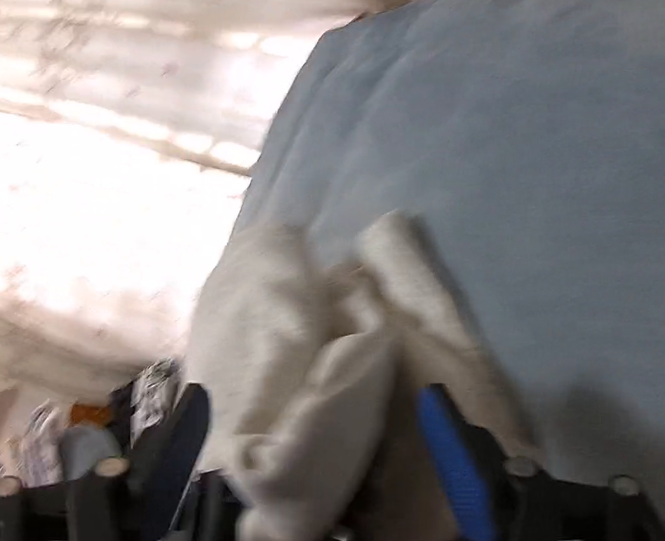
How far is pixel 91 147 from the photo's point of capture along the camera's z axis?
1.140m

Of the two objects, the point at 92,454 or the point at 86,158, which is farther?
the point at 86,158

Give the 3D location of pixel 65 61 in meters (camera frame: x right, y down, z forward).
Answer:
(-0.888, -0.721, 0.944)

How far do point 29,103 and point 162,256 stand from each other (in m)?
0.817

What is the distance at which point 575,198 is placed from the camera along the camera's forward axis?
0.162 m

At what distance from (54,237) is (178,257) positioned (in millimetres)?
538

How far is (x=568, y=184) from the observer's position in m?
0.168

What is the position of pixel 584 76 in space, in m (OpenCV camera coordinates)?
(0.144, -0.111, 0.166)

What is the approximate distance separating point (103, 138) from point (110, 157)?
79 millimetres

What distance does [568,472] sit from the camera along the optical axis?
0.119 metres

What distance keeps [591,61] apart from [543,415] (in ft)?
0.629

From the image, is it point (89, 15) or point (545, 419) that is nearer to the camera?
point (545, 419)

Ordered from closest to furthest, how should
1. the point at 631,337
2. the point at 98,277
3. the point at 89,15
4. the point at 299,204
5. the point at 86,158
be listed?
the point at 631,337 → the point at 299,204 → the point at 89,15 → the point at 86,158 → the point at 98,277

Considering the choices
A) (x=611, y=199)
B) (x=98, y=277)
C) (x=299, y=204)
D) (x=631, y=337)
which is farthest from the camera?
(x=98, y=277)

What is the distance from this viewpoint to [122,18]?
0.918 meters

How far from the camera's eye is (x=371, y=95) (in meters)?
0.475

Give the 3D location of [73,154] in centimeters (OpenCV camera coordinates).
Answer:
(-92.2, -42.9, 113.3)

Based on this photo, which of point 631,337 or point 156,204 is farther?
point 156,204

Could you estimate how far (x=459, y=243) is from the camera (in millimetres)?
240

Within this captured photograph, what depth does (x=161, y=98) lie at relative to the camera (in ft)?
3.636

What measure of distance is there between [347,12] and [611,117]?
106.0 cm

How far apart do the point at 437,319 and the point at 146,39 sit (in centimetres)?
126.0

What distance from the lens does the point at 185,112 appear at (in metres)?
1.159
